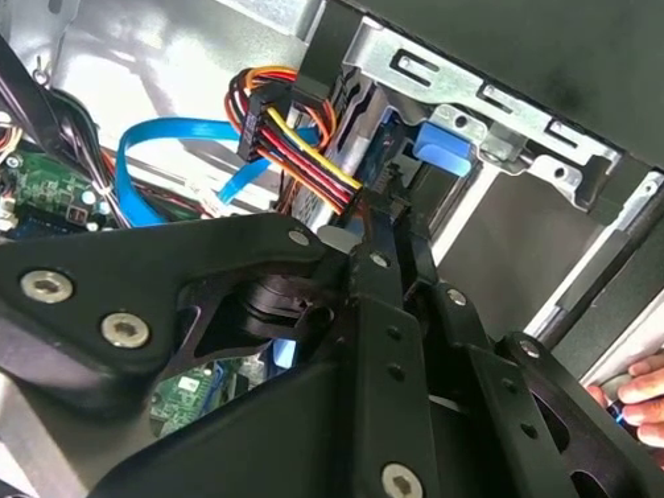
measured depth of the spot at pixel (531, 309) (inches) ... 8
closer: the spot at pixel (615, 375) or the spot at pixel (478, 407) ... spot at pixel (478, 407)
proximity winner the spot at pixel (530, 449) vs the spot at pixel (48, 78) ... spot at pixel (530, 449)
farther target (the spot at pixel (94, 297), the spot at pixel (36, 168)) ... spot at pixel (36, 168)
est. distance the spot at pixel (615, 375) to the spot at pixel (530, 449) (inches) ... 16
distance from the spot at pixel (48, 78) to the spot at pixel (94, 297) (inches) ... 8
